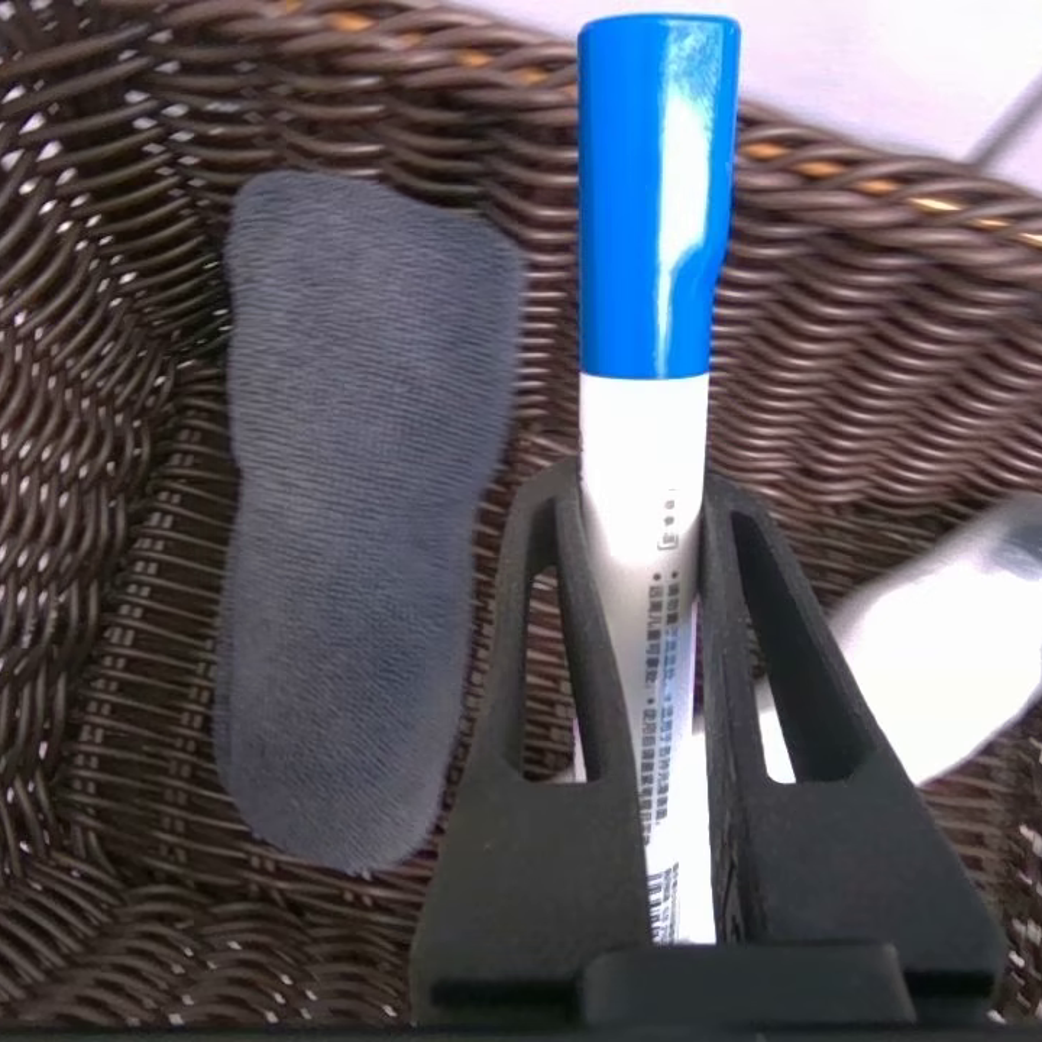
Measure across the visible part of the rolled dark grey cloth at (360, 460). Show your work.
Real span ≈ 12.7 cm
Endpoints: (332, 867), (379, 186)
Apparent span = √((379 − 332)² + (867 − 186)²) = 683 px
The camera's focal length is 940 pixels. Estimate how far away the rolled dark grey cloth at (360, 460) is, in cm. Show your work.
Distance from the camera = focal length × real span ÷ apparent span = 940 × 12.7 ÷ 683 = 17.5 cm
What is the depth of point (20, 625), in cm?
19.3
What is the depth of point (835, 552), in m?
0.244
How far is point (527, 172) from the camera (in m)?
0.164
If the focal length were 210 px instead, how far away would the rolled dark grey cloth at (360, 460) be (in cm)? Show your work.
Distance from the camera = focal length × real span ÷ apparent span = 210 × 12.7 ÷ 683 = 3.9 cm
